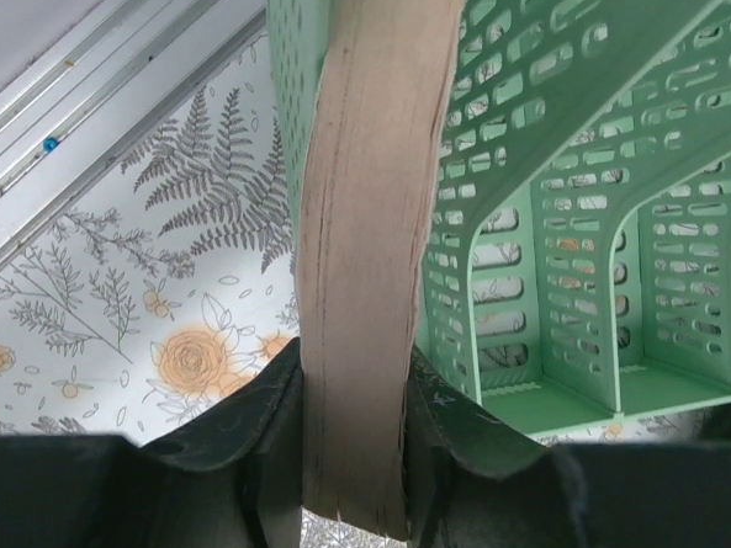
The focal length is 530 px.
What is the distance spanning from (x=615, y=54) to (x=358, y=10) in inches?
3.78

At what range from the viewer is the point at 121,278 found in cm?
32.8

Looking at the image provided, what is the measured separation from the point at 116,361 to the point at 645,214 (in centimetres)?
36.0

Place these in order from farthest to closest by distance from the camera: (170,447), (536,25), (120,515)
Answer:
(536,25) → (170,447) → (120,515)

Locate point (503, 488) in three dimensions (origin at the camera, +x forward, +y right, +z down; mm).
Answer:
(45, 12, 18)

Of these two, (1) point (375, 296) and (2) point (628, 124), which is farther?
(2) point (628, 124)

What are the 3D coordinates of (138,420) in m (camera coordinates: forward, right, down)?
(0.337, -0.146, 0.095)

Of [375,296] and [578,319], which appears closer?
[375,296]

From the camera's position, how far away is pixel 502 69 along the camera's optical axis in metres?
0.207

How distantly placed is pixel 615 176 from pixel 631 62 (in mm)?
148

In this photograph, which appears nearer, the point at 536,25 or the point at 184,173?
the point at 536,25

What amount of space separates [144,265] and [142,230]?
0.021 metres

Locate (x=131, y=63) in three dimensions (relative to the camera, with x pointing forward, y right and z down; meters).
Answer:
(0.335, -0.149, -0.133)

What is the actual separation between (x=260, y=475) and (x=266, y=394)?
0.033m

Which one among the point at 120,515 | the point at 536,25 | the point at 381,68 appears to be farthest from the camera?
the point at 536,25

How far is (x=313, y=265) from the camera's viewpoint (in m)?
0.105

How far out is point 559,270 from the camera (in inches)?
13.17

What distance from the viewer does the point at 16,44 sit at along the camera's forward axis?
0.324 metres

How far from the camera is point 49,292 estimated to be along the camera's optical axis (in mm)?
322

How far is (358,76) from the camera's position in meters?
0.097

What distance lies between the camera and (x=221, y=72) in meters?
0.328

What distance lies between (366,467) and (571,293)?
0.247 meters

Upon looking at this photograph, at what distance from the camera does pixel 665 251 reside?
34.6cm
